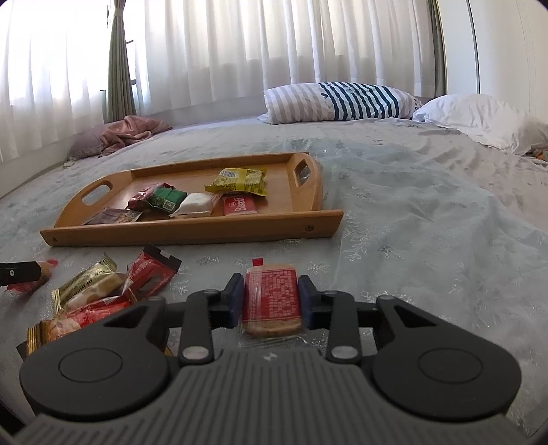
Point to a wooden tray. Not visible? Then just say n/a.
(192, 233)

Of the surface at (123, 123) and the surface at (239, 62), which is a longer way from the camera?
The surface at (239, 62).

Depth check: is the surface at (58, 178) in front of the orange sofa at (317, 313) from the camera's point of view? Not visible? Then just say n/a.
n/a

does the red biscuit pack at (272, 300) exceed 20 centimetres in distance from the camera
Not visible? Then just say n/a.
No.

How far does the surface at (364, 183) lie from the point of view of this shot in cm? No need to be exact. Write numbers in words.
Thirty-two centimetres.

